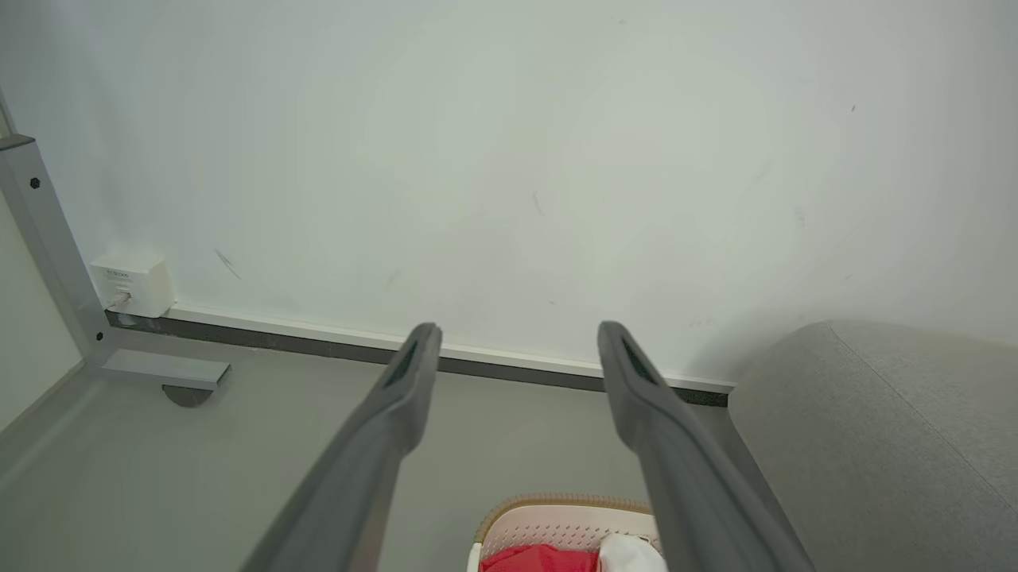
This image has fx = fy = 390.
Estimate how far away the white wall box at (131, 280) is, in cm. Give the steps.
Real span ≈ 10.4 cm
Edges: (130, 252), (134, 315)
Span in pixels = √((134 − 130)² + (315 − 252)²) = 63 px
Depth = focal length × real span ÷ span in pixels = 390 × 10.4 ÷ 63 = 64.4 cm
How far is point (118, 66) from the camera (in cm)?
46.6
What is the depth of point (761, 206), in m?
0.604
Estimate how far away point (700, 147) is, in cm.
55.1
